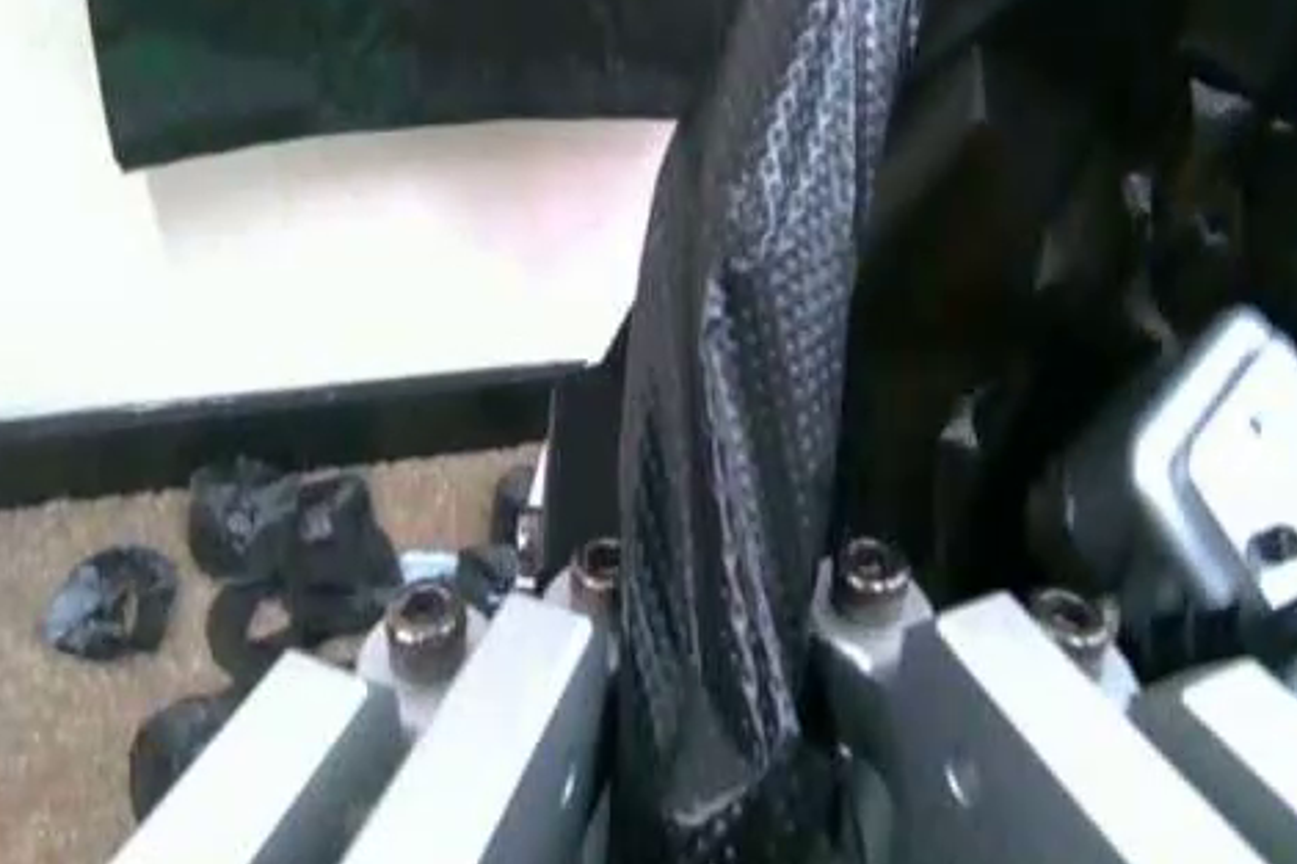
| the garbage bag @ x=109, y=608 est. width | 6 cm |
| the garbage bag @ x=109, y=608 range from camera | 49 cm |
